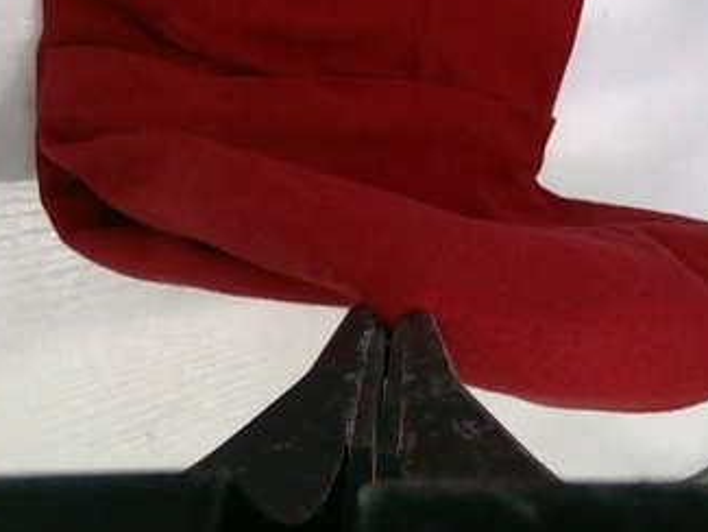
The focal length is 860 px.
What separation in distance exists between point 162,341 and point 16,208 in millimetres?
76

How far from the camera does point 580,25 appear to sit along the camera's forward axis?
1.325 ft

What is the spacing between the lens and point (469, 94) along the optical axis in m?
0.359

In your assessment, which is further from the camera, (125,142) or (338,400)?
(125,142)

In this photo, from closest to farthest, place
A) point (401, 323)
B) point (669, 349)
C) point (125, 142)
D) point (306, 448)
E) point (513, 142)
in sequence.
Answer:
point (306, 448), point (401, 323), point (669, 349), point (125, 142), point (513, 142)

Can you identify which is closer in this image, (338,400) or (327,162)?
(338,400)

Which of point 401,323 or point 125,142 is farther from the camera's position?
point 125,142

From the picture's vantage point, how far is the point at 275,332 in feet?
1.172

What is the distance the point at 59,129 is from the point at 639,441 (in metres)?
0.452

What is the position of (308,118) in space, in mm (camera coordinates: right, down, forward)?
(-16, -54, 315)

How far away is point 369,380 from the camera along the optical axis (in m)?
0.107

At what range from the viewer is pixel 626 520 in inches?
1.31

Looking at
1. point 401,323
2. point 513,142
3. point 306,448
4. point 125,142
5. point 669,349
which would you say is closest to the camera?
point 306,448

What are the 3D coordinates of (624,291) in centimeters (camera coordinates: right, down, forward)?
(6.1, 0.6, 18.9)

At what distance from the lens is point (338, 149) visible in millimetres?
326

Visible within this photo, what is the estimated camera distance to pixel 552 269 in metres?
0.180

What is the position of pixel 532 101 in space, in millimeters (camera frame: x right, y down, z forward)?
(82, -75, 383)

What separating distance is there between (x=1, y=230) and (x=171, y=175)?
0.078m

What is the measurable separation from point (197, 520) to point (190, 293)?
29.4 centimetres

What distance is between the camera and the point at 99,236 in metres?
0.280

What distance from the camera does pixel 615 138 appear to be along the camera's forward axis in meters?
0.451

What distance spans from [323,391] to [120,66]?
20.1 cm

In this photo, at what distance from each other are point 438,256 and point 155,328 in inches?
7.12
